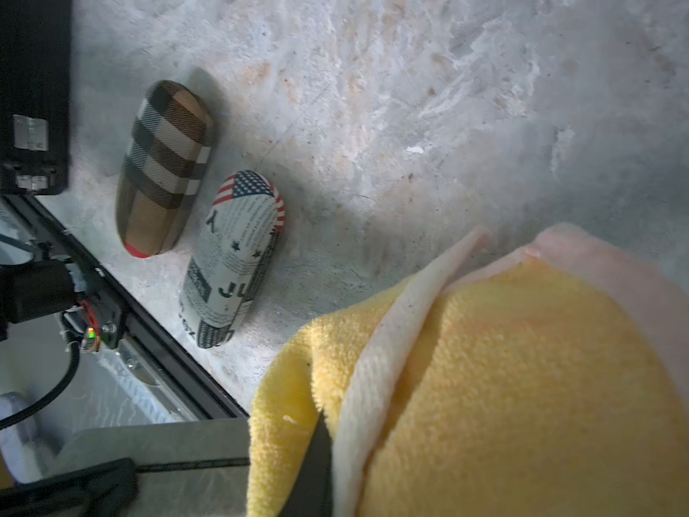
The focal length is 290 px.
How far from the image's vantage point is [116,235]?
355 millimetres

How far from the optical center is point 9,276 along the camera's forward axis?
1.064 ft

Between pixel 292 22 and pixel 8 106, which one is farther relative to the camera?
pixel 8 106

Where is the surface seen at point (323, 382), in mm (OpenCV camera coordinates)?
(-6, 34, 85)

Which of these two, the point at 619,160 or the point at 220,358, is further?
the point at 220,358

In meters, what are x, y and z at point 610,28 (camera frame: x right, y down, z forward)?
(0.135, -0.109, 0.141)

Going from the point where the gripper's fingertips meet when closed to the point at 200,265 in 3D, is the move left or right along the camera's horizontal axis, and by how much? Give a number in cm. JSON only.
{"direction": "left", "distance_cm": 12.8}

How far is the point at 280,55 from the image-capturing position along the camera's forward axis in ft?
0.731

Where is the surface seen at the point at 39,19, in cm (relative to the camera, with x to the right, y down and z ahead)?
(-30.5, -22.4, 29.8)

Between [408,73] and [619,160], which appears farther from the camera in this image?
[408,73]

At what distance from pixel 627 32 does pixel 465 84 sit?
0.076 m

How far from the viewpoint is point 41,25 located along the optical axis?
30.0 cm

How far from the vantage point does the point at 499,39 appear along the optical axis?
0.162 meters

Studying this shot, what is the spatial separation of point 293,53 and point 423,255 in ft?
0.559

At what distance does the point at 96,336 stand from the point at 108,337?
17 mm

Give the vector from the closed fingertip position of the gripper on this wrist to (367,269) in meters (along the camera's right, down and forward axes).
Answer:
(0.010, -0.043, 0.120)

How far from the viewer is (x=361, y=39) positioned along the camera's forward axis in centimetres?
19.5

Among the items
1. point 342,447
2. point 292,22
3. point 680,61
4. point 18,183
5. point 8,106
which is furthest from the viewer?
point 18,183

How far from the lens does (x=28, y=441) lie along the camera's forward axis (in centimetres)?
52.6

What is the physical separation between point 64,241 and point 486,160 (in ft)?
1.638

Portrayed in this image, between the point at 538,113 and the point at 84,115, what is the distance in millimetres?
457

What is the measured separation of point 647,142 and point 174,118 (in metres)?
0.307

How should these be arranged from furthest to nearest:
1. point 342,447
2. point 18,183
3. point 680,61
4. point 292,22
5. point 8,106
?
point 18,183 → point 8,106 → point 292,22 → point 680,61 → point 342,447

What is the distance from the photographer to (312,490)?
68 millimetres

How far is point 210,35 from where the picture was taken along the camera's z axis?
24.9cm

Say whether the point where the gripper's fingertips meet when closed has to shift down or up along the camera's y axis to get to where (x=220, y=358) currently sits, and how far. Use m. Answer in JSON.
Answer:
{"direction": "down", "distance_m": 0.047}

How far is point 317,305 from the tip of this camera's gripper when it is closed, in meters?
0.148
